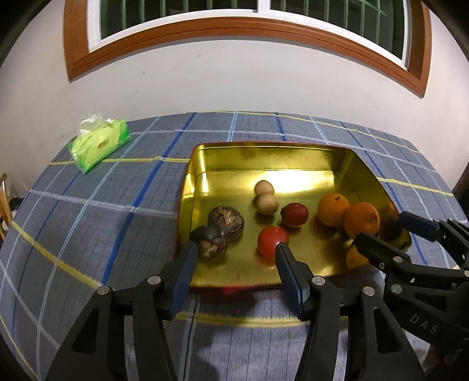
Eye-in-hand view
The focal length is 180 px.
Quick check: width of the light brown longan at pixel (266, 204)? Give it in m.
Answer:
Side to side, the width of the light brown longan at pixel (266, 204) is about 0.025 metres.
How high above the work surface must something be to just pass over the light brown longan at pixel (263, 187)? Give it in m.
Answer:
Measured up from the work surface, the highest point of the light brown longan at pixel (263, 187) is at 0.018 metres.
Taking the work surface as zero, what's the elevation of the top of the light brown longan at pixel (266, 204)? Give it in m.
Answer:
The top of the light brown longan at pixel (266, 204) is 0.020 metres above the work surface.
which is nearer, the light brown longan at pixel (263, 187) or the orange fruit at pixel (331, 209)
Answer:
In the comparison between the light brown longan at pixel (263, 187) and the orange fruit at pixel (331, 209), the closer to the camera is the orange fruit.
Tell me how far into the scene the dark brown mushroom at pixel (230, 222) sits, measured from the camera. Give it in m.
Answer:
From the viewpoint of this photo, the dark brown mushroom at pixel (230, 222) is 0.170 metres away.
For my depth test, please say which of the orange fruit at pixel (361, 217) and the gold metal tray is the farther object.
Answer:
Seen from the camera, of the orange fruit at pixel (361, 217) and the gold metal tray the further one is the gold metal tray.
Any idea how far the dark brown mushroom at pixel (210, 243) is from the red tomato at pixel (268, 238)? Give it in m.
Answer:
The distance of the dark brown mushroom at pixel (210, 243) from the red tomato at pixel (268, 238) is about 0.051 metres.
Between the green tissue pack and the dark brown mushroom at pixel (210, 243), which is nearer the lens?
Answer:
From the camera's viewpoint, the closer of the dark brown mushroom at pixel (210, 243) and the green tissue pack is the dark brown mushroom.
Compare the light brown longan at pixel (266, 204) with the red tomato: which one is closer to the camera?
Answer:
For the light brown longan at pixel (266, 204) versus the red tomato, closer to the camera is the red tomato.
